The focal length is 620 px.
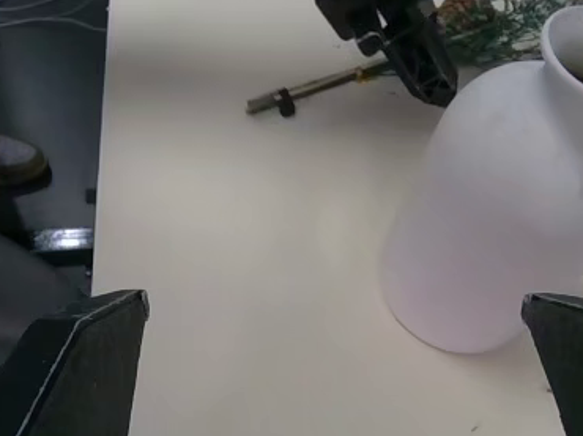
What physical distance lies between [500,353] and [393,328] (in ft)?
0.174

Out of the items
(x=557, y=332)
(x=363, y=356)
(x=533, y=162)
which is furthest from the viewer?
(x=363, y=356)

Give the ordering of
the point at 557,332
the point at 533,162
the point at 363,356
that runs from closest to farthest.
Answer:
the point at 557,332 → the point at 533,162 → the point at 363,356

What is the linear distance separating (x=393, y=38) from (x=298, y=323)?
149 millimetres

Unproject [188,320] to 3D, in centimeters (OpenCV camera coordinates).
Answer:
(-4.6, 4.5, 27.3)

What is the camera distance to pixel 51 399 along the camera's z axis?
0.211ft

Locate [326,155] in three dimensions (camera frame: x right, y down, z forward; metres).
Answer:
(0.020, -0.035, 0.348)

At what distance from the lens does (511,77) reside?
0.724ft

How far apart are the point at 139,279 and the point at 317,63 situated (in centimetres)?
18.4

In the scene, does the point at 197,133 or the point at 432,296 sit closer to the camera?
the point at 432,296

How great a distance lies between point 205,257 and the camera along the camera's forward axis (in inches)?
11.60

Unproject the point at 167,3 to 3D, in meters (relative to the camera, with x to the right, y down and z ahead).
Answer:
(-0.078, -0.136, 0.400)

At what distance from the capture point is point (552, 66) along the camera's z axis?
19.5 cm

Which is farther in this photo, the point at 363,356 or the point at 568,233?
the point at 363,356

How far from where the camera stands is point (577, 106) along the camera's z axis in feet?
0.641

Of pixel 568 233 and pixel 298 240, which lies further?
pixel 298 240

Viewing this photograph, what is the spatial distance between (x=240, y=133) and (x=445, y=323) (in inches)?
6.13

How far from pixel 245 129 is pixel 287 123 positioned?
2.5 cm

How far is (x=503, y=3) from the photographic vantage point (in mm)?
456

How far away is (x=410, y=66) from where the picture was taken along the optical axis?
0.327 metres

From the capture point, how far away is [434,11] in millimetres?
315

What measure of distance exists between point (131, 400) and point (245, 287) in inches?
7.64

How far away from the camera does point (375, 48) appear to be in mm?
323
